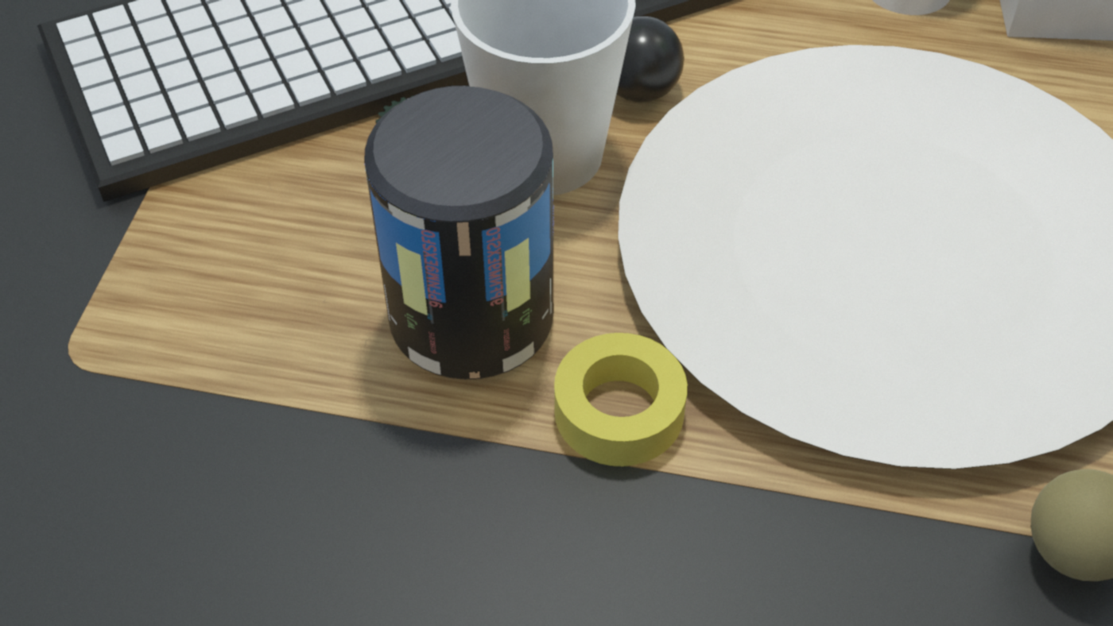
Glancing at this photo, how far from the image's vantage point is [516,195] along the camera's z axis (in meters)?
0.54

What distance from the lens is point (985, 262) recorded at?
2.134 ft

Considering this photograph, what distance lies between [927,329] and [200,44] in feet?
1.28

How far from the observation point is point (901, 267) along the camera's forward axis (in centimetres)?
64.9

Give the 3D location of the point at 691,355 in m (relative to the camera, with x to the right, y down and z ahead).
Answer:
(0.058, 0.018, 0.604)

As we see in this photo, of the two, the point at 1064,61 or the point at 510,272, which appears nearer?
the point at 510,272

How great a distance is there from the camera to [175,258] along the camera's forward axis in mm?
658

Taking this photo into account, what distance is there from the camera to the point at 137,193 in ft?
2.25

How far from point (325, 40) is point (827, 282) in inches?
11.29

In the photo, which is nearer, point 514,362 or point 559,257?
point 514,362

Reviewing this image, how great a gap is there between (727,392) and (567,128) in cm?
14.4

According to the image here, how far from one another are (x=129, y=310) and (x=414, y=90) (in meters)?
0.18

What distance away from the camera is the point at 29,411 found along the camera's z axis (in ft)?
1.99

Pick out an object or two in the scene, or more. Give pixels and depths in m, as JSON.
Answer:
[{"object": "ball", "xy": [1076, 524], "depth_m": 0.527}]

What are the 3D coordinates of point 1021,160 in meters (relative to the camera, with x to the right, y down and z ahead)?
(0.226, -0.074, 0.685)

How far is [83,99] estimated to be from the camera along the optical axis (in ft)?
2.31

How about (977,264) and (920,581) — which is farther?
(977,264)

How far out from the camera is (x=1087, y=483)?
1.751 feet
